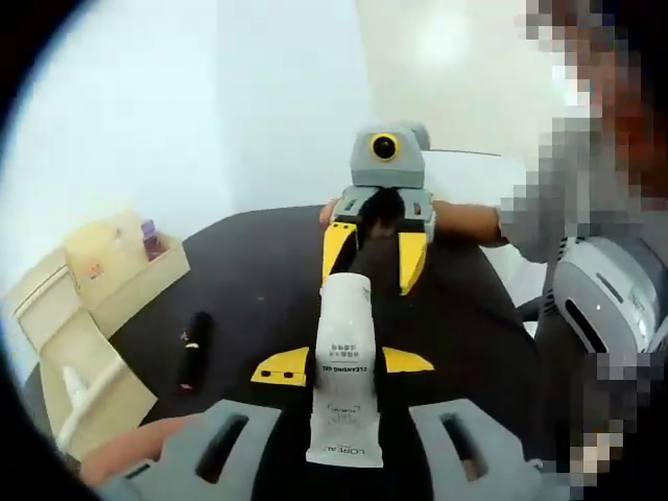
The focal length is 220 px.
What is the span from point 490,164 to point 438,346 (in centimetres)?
55.2

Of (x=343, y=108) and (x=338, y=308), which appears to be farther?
(x=343, y=108)

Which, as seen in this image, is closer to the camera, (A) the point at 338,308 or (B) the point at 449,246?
(A) the point at 338,308

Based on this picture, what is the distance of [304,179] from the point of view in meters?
0.621

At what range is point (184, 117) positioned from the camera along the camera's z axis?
438mm

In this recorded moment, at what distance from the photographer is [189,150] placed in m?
0.494

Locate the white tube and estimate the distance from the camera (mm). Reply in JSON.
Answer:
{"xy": [344, 376], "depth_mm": 93}

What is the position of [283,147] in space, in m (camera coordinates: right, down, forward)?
(-0.162, -0.303, 0.588)

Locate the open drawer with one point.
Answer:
[89,391]

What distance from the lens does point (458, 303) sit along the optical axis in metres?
0.200

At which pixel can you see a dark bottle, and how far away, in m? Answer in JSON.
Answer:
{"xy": [193, 350], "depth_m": 0.159}

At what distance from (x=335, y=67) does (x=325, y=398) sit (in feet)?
2.193

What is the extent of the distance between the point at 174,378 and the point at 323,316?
164mm

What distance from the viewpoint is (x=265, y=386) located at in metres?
0.071

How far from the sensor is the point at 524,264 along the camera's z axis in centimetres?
53.8

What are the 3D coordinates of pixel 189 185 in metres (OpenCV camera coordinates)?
(-0.435, -0.191, 0.520)

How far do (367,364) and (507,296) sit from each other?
197mm

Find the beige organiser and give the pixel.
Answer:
(104, 261)

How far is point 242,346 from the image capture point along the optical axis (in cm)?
17.9

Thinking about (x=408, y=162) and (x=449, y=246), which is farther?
(x=449, y=246)

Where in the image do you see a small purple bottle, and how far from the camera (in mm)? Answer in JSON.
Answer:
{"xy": [149, 238], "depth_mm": 278}

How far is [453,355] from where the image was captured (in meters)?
0.144
